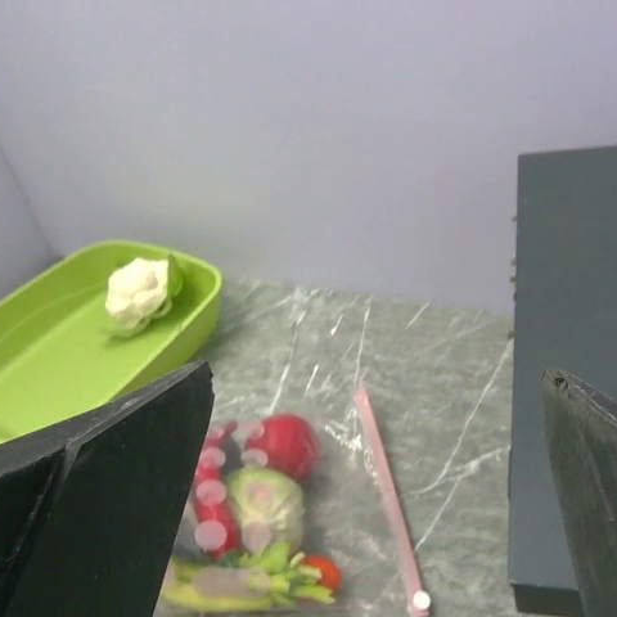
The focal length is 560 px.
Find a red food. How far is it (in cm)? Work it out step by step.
Pixel: (282, 442)
Opposite edges: (247, 430), (318, 454)
Size in the image = sqrt((318 - 247)^2 + (454 - 430)^2) = 75 px
True size ≈ 8.2 cm
Depth = focal length * true size / size in the image = 560 * 8.2 / 75 = 61.2 cm
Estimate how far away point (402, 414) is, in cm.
70.7
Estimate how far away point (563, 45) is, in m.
0.59
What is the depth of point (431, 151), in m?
0.70
